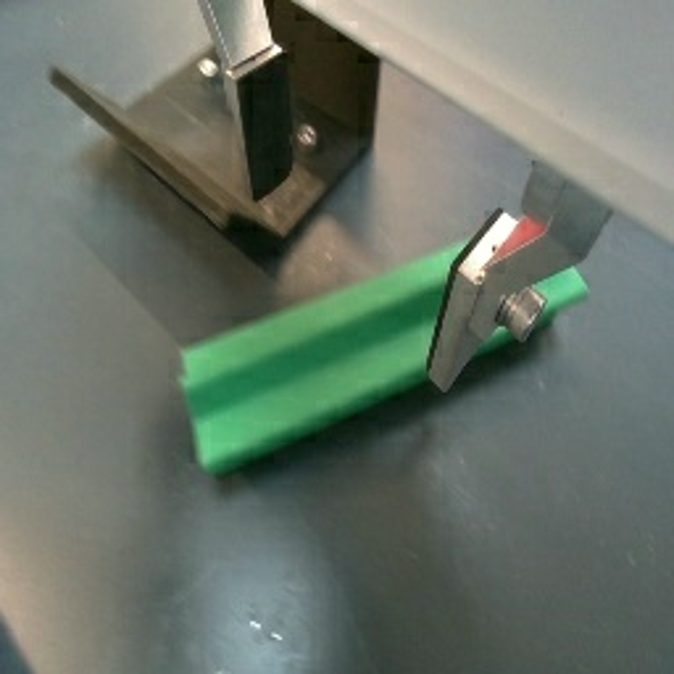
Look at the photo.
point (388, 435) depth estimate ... 15 centimetres
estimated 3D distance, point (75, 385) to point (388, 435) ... 12 centimetres
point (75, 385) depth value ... 16 centimetres
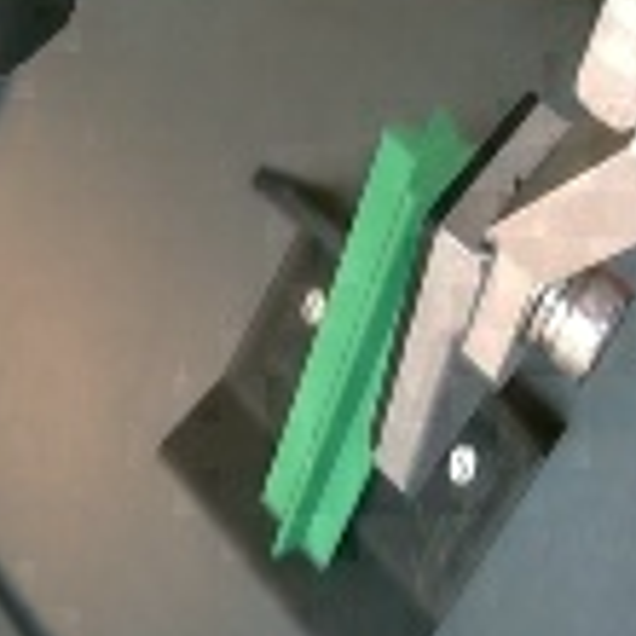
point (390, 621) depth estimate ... 37 centimetres
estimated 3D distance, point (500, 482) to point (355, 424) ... 7 centimetres
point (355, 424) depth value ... 32 centimetres
